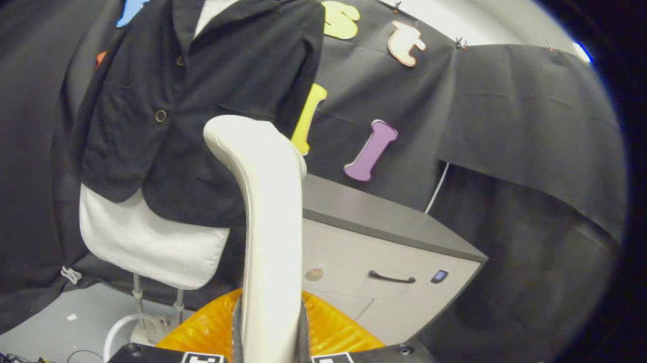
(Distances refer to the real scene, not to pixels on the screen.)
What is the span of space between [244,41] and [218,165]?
0.282 metres

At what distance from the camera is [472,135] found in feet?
2.775

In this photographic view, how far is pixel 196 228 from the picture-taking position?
0.394 meters

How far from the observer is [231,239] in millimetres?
437

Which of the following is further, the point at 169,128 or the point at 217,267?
the point at 217,267

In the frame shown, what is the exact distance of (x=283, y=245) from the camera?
0.391 feet

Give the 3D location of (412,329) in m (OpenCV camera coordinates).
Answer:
(0.276, 0.450, 0.510)

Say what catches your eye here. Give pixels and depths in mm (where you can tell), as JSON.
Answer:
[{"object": "grey floor", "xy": [74, 330]}, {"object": "white padded panel", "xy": [148, 240], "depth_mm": 361}, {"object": "white shirt", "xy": [216, 4]}, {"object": "cream-white plastic garment steamer handle", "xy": [268, 252], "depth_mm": 115}]

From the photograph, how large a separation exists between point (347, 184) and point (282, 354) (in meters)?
0.965

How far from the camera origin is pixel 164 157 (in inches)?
14.07

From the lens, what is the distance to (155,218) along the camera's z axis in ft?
1.193

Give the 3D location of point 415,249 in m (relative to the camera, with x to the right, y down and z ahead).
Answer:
(0.180, 0.140, 0.416)

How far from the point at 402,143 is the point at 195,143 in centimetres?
89.0

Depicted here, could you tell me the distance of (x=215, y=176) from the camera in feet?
1.292

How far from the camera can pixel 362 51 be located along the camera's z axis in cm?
88.7

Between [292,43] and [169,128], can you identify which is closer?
[169,128]

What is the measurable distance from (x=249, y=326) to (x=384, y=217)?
0.440 m

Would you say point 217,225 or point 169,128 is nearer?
point 169,128
